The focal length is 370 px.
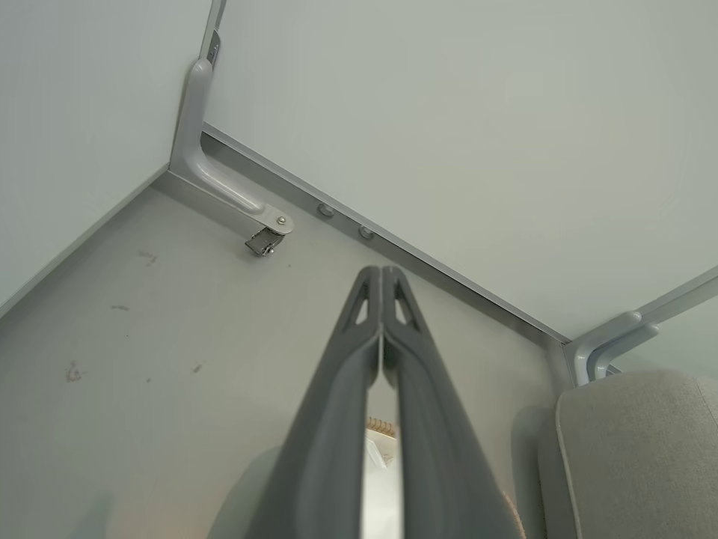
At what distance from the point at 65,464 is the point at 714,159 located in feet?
3.065

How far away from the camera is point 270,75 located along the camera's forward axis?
1.830ft

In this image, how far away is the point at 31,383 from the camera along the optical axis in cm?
39.1

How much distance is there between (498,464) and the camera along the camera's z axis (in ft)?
2.096

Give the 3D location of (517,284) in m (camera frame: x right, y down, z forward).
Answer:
(0.336, 0.032, 0.764)

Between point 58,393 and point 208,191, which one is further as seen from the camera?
point 208,191

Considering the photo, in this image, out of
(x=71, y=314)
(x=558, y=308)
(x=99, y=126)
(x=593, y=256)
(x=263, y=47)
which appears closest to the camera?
(x=99, y=126)

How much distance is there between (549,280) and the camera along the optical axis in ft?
2.425

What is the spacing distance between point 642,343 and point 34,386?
1077mm

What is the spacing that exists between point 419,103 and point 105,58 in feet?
1.323

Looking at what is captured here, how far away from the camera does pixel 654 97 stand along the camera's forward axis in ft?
1.565

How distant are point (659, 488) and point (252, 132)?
790 millimetres

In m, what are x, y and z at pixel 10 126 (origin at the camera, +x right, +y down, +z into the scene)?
(-0.242, -0.100, 0.244)

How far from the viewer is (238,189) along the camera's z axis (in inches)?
22.59

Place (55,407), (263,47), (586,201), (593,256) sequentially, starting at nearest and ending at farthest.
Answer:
1. (55,407)
2. (263,47)
3. (586,201)
4. (593,256)

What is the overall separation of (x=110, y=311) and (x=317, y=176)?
388 mm

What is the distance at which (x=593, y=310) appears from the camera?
775 millimetres

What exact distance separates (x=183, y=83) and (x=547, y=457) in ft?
2.565

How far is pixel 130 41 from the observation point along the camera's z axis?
31.1 cm

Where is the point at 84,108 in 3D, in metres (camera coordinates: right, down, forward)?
(-0.236, -0.139, 0.306)

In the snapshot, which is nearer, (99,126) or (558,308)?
(99,126)

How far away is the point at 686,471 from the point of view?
424 mm

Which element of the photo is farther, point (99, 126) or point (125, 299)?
point (125, 299)
